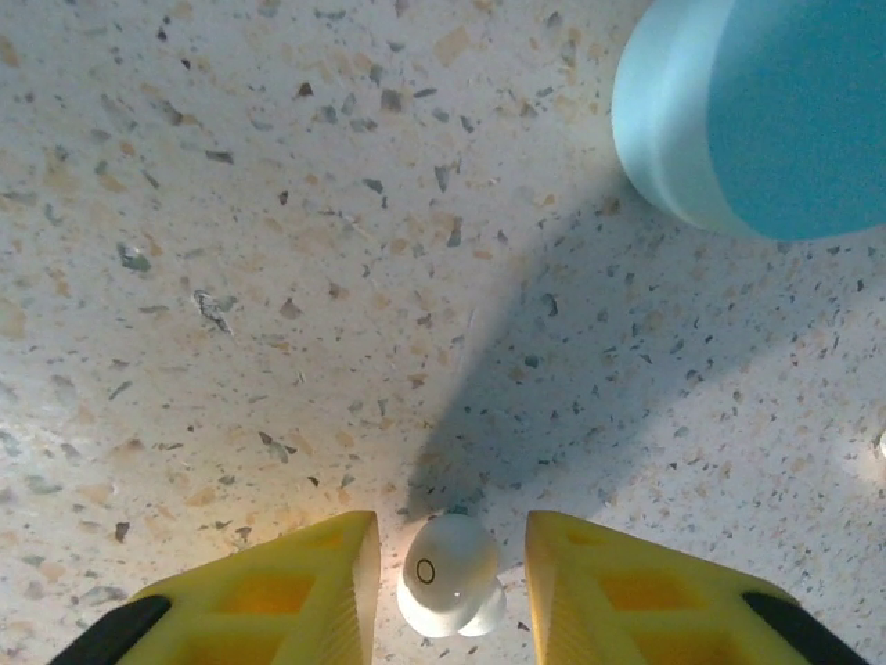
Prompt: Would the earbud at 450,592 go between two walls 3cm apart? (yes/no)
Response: yes

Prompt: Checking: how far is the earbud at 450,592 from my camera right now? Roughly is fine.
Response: ~9cm

